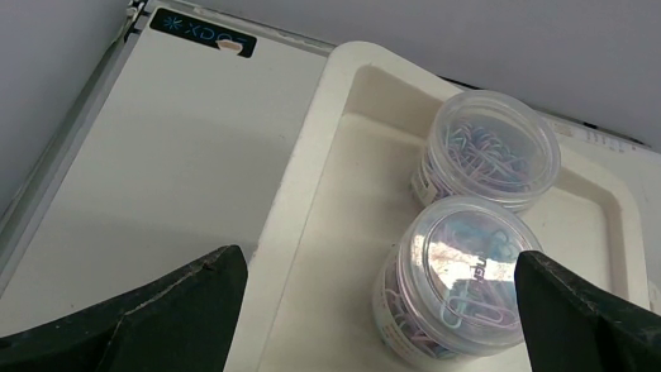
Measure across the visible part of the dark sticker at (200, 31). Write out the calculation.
Real size ≈ 11.2 cm
Opposite edges: (153, 17), (254, 48)
Apparent size = √((254 - 153)² + (48 - 17)²) = 106 px
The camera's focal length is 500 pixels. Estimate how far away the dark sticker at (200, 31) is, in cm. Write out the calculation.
Distance from the camera = focal length × real size / apparent size = 500 × 11.2 / 106 = 52.8 cm
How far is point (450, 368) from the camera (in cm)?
20.5
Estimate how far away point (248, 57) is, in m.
0.56
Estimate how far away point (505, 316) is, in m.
0.17
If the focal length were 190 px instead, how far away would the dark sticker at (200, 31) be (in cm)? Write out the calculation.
Distance from the camera = focal length × real size / apparent size = 190 × 11.2 / 106 = 20.1 cm
